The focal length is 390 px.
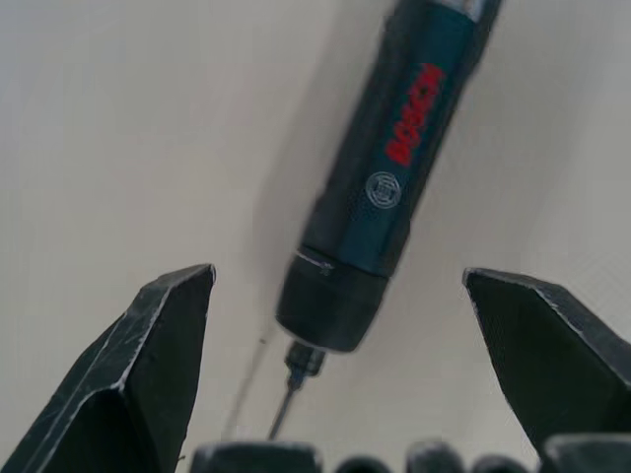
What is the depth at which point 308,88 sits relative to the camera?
0.503 ft

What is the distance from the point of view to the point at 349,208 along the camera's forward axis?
0.121 m

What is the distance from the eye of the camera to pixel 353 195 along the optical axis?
0.122 m

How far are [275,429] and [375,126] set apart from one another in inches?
4.69

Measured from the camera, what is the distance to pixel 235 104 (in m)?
0.155

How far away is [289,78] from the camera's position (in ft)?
0.503

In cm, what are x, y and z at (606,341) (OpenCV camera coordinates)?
(4.8, 1.8, 6.4)

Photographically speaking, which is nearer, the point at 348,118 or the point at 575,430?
the point at 575,430

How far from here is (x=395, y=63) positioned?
0.123m

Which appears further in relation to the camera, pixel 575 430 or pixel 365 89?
pixel 365 89

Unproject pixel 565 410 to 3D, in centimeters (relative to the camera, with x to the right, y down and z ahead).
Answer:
(4.4, 3.1, 6.8)

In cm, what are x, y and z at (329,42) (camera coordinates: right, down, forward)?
(0.5, -7.5, 15.2)

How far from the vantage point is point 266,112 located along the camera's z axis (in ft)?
0.508

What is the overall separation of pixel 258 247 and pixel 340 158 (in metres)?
0.053

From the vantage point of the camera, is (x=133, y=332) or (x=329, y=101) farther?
(x=329, y=101)

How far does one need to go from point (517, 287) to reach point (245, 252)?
0.105 meters

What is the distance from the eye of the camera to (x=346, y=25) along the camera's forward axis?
0.151 m

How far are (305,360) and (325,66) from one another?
11.2 centimetres

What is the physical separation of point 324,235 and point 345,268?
13 millimetres

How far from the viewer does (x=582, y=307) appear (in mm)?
71
